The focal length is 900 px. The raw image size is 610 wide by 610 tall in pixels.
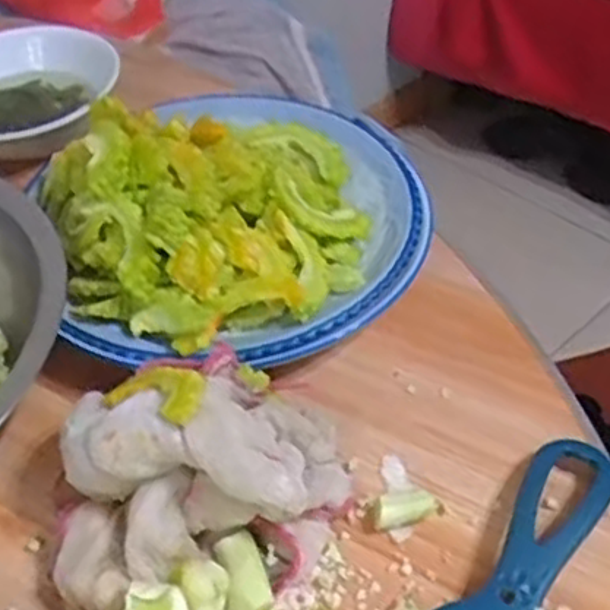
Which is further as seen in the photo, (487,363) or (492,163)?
(492,163)

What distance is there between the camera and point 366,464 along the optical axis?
447 mm

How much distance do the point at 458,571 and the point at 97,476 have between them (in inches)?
6.41

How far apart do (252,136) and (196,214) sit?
11.1 cm

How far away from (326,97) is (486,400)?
642 mm

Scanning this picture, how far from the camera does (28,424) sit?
1.541ft

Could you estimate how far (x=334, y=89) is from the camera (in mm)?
1054

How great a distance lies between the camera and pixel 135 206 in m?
0.48

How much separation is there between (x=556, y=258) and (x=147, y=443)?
1404mm

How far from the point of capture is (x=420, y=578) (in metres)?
0.40

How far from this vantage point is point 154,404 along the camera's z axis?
386 millimetres

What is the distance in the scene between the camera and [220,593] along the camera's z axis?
371 millimetres

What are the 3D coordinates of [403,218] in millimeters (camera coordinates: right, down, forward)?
(58, -51, 530)

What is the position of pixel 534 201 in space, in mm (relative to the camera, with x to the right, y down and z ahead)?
(424, -193, 1673)

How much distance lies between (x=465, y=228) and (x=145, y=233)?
138.4 centimetres

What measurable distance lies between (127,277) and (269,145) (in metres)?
0.14

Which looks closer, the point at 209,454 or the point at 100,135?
the point at 209,454

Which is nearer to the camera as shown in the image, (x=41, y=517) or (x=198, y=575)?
(x=198, y=575)

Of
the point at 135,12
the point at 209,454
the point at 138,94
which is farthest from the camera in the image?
the point at 135,12

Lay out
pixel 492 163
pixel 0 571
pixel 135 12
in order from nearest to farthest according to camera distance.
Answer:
pixel 0 571, pixel 135 12, pixel 492 163

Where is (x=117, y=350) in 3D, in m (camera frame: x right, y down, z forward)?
(-0.098, 0.024, 0.468)

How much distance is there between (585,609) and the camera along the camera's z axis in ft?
1.28

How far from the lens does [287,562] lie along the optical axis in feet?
1.30
